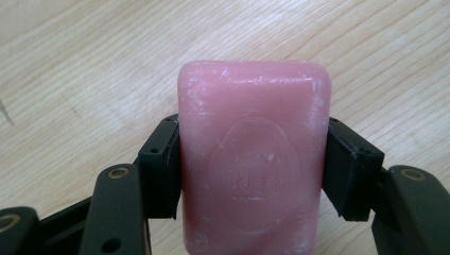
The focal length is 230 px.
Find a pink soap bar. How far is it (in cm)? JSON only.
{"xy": [254, 104], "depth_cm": 7.7}
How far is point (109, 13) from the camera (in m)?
0.125
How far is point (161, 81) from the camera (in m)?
0.129
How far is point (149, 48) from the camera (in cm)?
12.7
